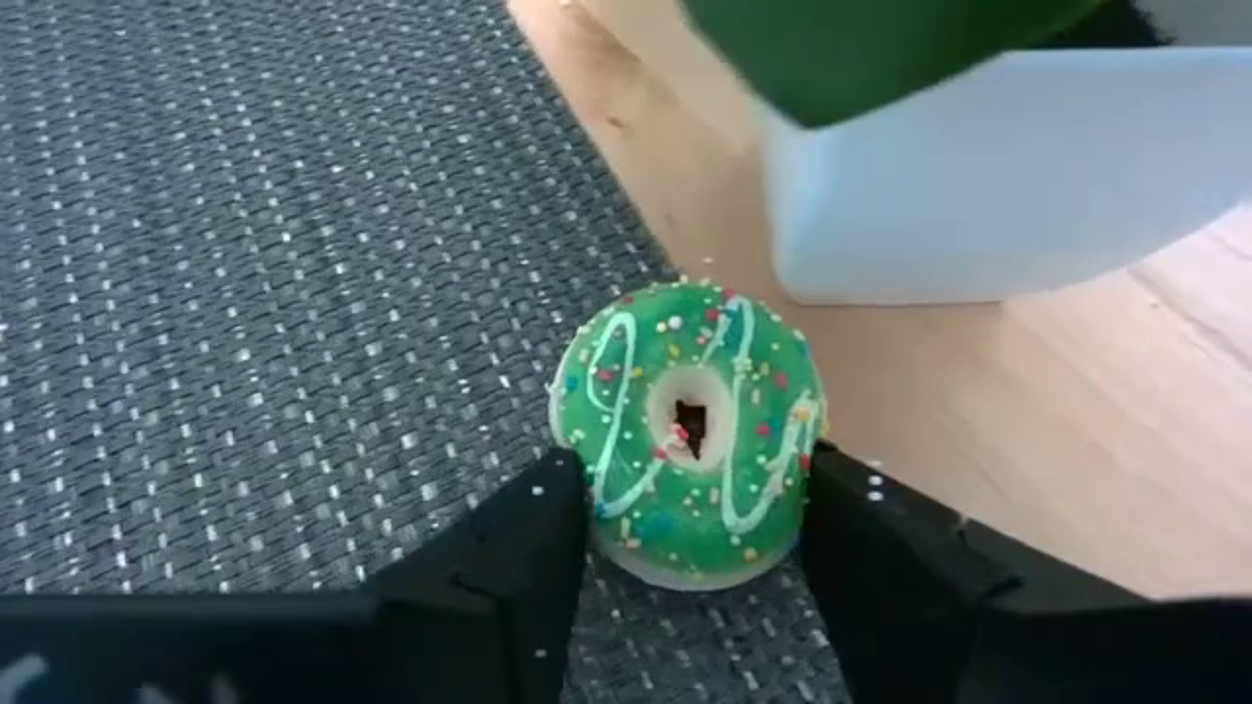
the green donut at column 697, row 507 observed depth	9 centimetres
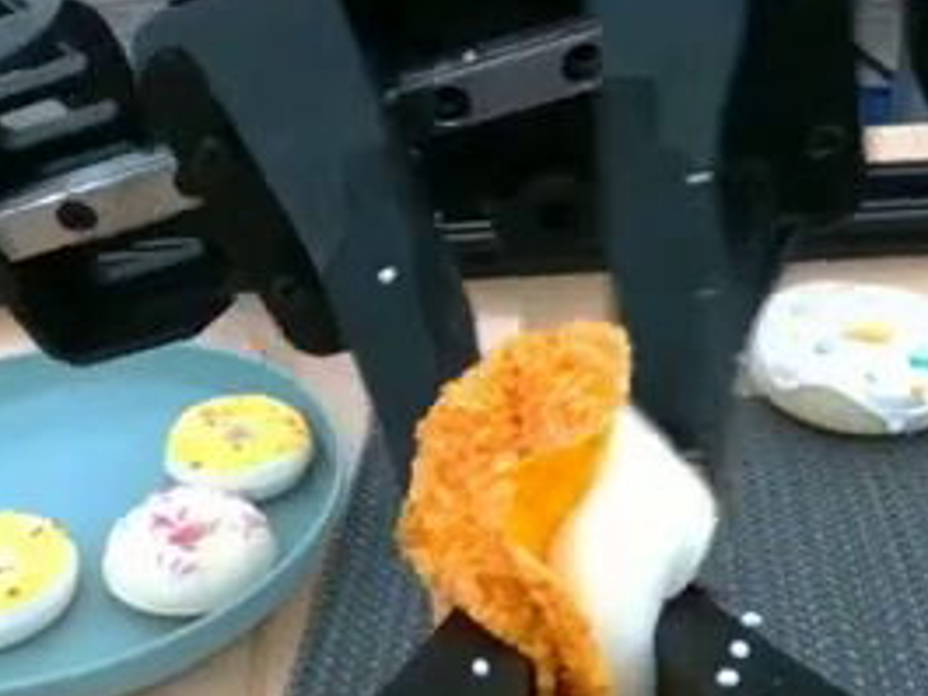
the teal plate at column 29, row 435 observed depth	40 centimetres
